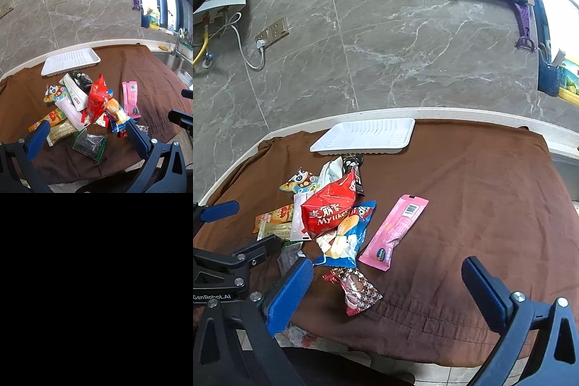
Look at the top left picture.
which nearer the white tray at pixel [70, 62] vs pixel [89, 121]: pixel [89, 121]
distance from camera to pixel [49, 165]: 6.3 in
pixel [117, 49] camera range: 20.7 in
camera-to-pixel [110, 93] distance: 10.2 in
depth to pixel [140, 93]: 11.9 in
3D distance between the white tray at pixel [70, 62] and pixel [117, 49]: 11.7 in
